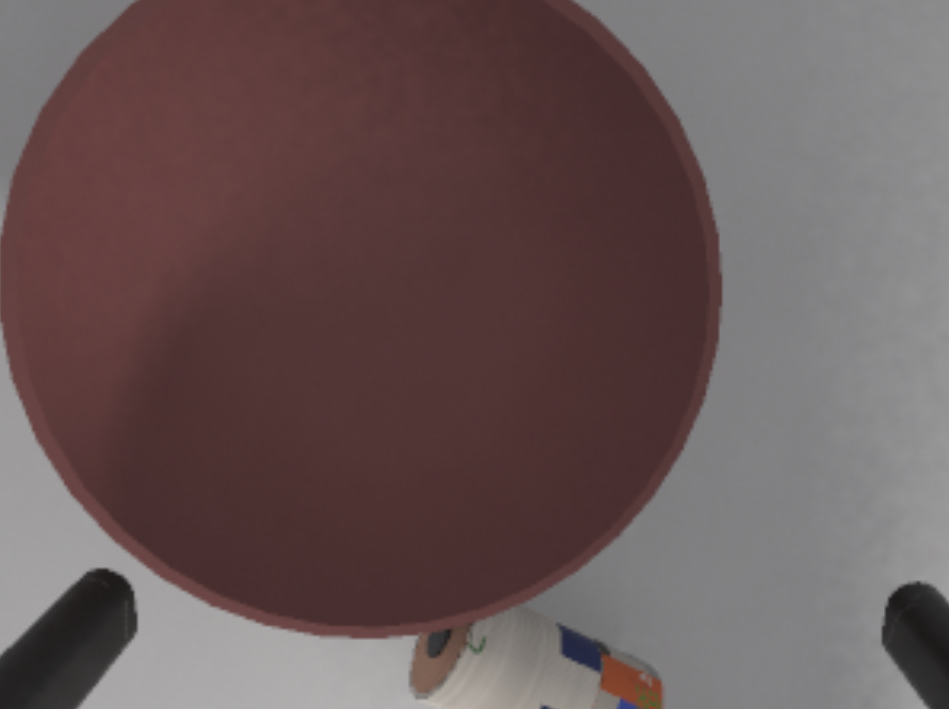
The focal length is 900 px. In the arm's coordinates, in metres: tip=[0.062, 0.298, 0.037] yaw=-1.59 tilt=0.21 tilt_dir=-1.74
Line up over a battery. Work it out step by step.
Battery: pixel (544, 688)
Where the gripper would land: (432, 410)
Error right in the picture ≈ 0.023 m
Error up in the picture ≈ -0.066 m
Picture right, in the arm's axes = (cos(yaw), sin(yaw)) = (cos(-1.59), sin(-1.59)) = (-0.019, -1.000)
Picture up, in the arm's axes = (-sin(yaw), cos(yaw)) = (1.000, -0.019)
Move = error right · picture right + error up · picture up = 0.023 · (-0.019, -1.000) + (-0.066) · (1.000, -0.019) = (-0.066, -0.022) m
Target = tip + move = (0.062, 0.298) + (-0.066, -0.022) = (-0.004, 0.276) m
Length of the move = √((-0.066)² + (-0.022)²) = 0.070 m
Lined up before moving (within 0.02 m)? 0.070 ≥ 0.02, so no
